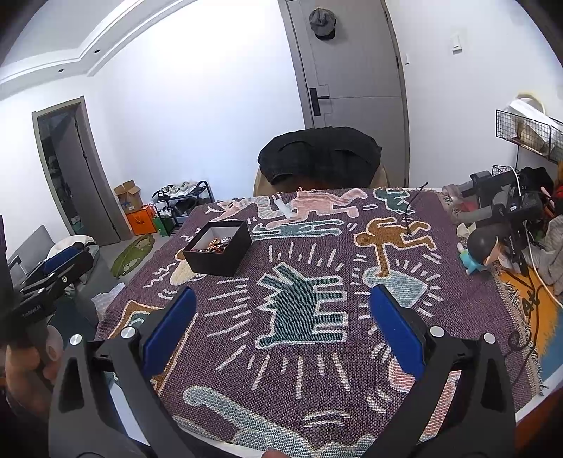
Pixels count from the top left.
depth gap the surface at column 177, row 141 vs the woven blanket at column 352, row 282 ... 152.6 centimetres
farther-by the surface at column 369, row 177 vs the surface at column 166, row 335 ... 65.0 centimetres
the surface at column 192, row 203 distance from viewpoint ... 203.3 centimetres
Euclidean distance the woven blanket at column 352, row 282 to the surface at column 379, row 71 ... 176.4 centimetres
